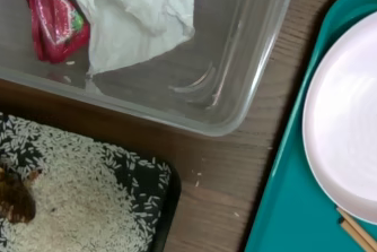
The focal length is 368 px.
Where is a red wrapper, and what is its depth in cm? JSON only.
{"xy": [50, 20], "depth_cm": 27.3}
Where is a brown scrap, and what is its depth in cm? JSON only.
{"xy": [5, 190], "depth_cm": 30.4}
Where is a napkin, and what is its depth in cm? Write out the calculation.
Position in the image: (133, 15)
Edges: (89, 23), (193, 23)
Size in the image = 193 - 89 = 104 px
Real size ≈ 7.7 cm
Depth = focal length · real size / size in the image = 368 · 7.7 / 104 = 27.2 cm
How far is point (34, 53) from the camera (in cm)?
30.1
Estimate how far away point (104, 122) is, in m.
0.32
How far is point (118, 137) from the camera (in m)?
0.32
